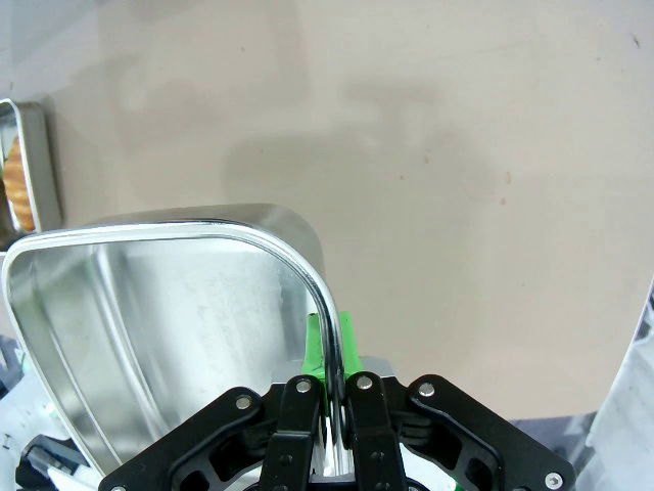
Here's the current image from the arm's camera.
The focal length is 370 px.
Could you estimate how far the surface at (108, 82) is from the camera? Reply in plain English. Somewhere near 31.6 cm.
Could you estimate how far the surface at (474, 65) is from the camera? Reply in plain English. Somewhere near 28.0 cm.
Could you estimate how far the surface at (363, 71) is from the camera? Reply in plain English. Somewhere near 29.4 cm.
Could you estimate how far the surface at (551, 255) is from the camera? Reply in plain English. Somewhere near 32.6 cm.
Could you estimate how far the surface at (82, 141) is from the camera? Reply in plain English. Somewhere near 34.1 cm.
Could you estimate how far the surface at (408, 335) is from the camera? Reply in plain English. Somewhere near 37.0 cm.
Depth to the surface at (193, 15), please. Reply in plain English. Depth: 28.8 cm.
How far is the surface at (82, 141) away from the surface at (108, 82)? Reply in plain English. It comes to 7.5 cm.
